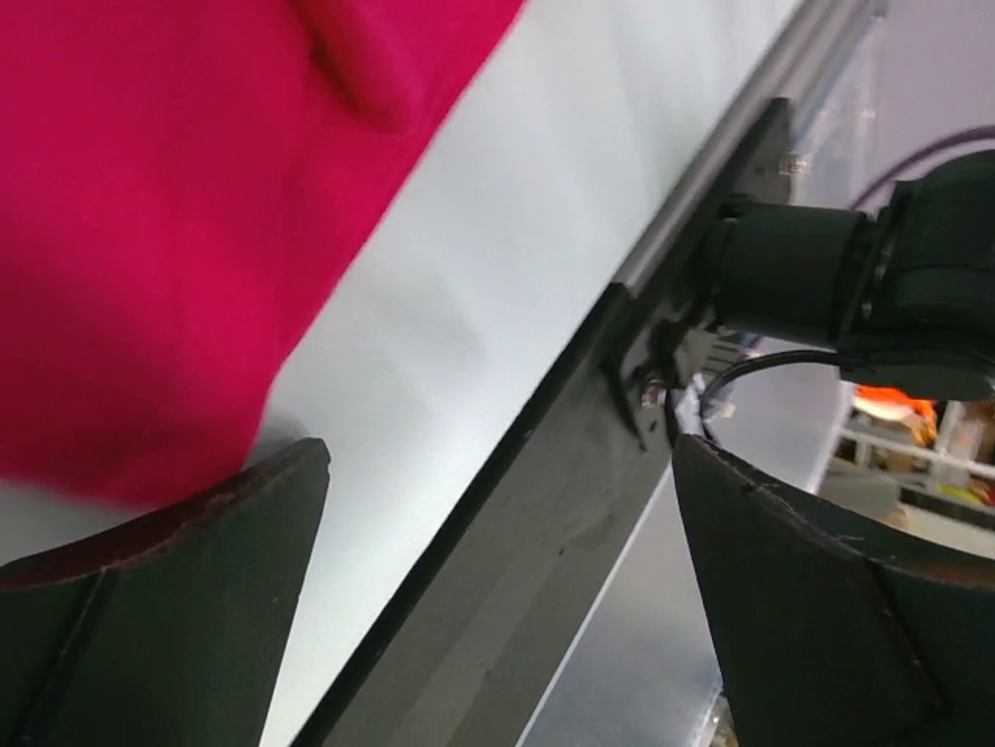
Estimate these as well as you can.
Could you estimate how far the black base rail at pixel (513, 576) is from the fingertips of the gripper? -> Looks like 10.8 centimetres.
